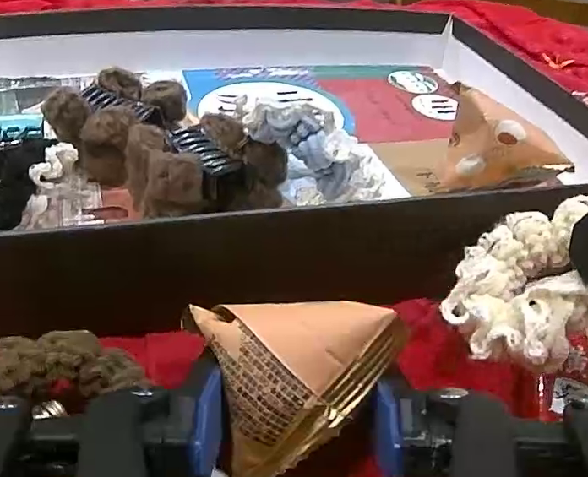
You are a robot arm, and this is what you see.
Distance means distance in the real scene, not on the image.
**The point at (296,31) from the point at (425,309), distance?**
22 centimeters

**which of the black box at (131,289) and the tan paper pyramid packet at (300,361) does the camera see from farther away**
the black box

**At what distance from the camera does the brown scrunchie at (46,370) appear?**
14 centimeters

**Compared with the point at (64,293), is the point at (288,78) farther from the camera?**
yep

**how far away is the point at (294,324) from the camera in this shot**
14 centimeters

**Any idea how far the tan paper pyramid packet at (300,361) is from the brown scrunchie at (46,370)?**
6 centimeters

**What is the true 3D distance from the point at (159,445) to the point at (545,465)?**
6 centimeters

